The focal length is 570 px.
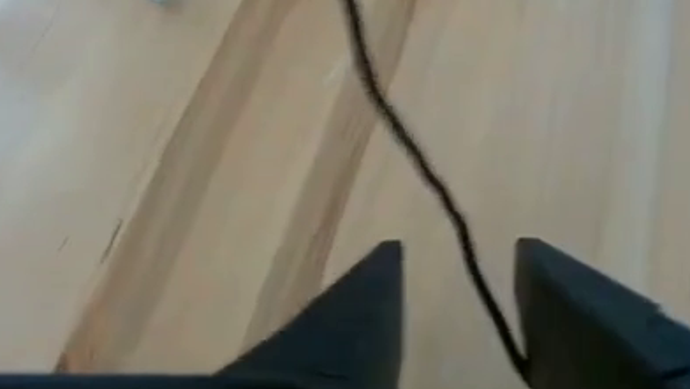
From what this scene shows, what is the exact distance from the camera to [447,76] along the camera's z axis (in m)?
0.159

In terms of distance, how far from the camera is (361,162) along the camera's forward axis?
15.3 cm

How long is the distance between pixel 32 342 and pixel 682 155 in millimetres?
170

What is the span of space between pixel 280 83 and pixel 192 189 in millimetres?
40

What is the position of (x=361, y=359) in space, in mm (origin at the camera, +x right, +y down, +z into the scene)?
(2, 18, 64)

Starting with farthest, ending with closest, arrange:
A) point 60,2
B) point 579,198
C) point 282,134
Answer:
point 60,2 → point 282,134 → point 579,198

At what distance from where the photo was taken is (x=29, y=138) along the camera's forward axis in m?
0.179

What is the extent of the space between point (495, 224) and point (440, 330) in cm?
2.9

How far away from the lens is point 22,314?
0.504ft

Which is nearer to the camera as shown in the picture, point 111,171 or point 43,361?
point 43,361

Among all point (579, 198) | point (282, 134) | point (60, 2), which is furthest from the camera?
point (60, 2)

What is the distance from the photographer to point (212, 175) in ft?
0.527

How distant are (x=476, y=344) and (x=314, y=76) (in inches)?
3.49

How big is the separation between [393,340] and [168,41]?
0.137m

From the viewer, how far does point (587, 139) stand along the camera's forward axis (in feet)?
0.467

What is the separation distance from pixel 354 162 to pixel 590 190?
0.201ft

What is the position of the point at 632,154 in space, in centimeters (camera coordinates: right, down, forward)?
(7.3, -1.0, 13.9)

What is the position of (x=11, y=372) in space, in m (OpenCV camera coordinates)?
(-0.081, 0.043, 0.147)

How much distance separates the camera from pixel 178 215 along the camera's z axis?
15.7 centimetres

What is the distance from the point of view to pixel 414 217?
0.143 m

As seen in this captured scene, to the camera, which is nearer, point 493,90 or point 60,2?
point 493,90

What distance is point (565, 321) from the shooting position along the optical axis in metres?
0.077
